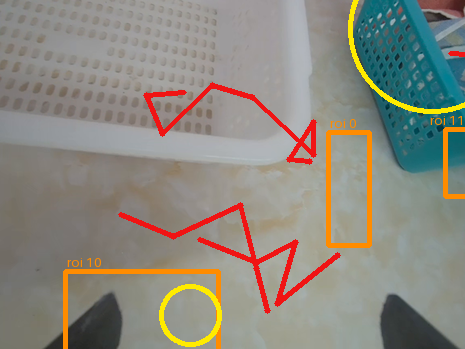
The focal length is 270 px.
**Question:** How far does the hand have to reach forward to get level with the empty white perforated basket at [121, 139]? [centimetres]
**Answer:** 5.8 centimeters

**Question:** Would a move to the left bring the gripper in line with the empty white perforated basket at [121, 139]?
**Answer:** Yes

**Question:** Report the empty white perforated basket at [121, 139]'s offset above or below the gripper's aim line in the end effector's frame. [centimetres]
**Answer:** 3.5 centimeters up

